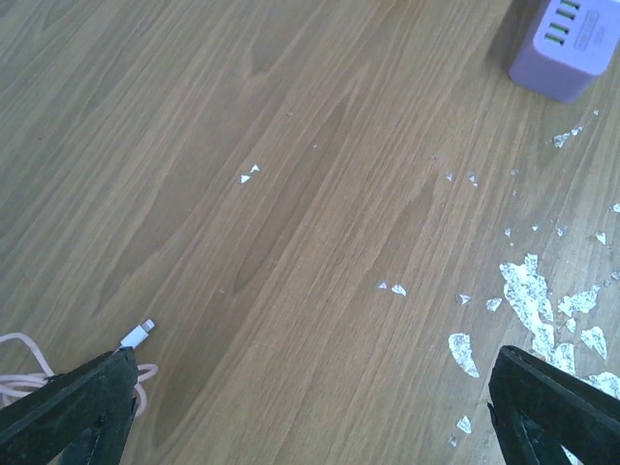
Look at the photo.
I'd like to know the vertical offset, gripper frame, from my fingers' line to the purple power strip.
Options: down by 8.5 centimetres | up by 8.5 centimetres

up by 8.5 centimetres

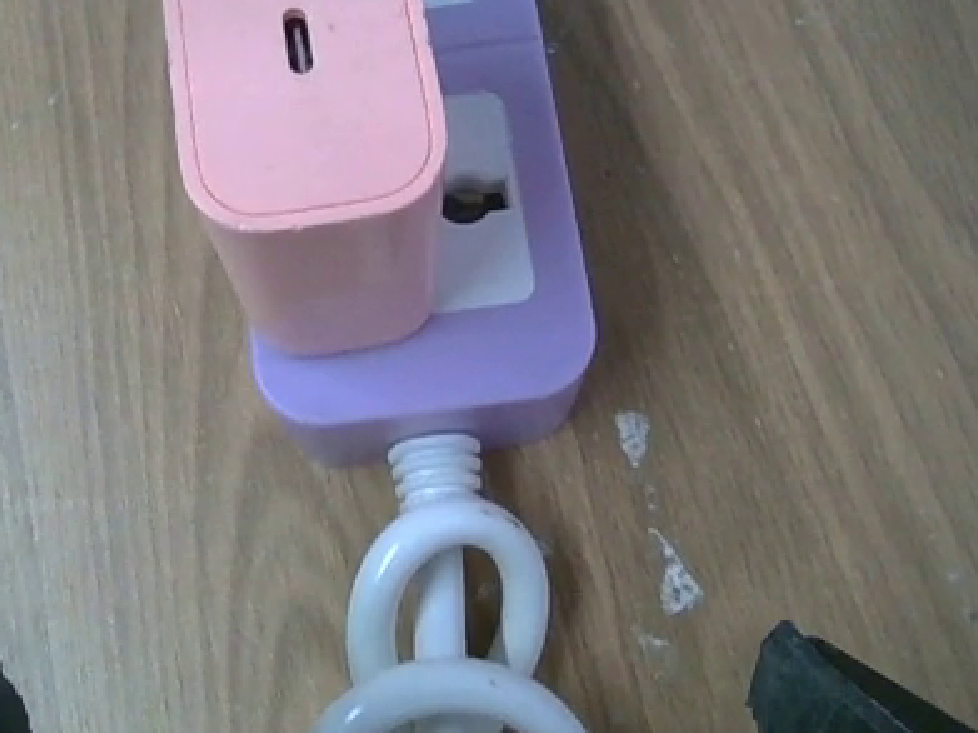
I'd like to know the vertical offset, gripper frame, from my fingers' line to the pink socket block seen at x=308, y=103.
Options: down by 5.1 centimetres | up by 5.1 centimetres

up by 5.1 centimetres

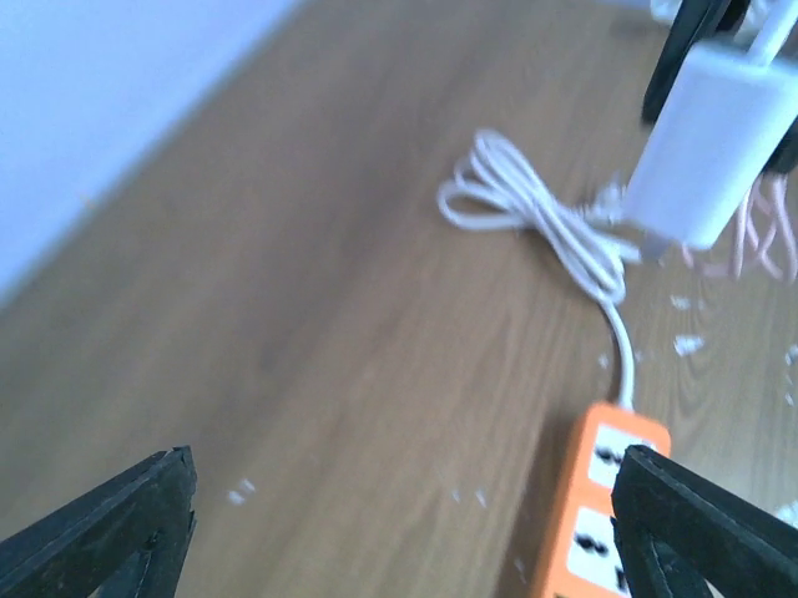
I'd like to know the vertical offset, gripper frame, from my fingers' line to the white adapter.
Options: down by 6.5 centimetres | up by 6.5 centimetres

up by 6.5 centimetres

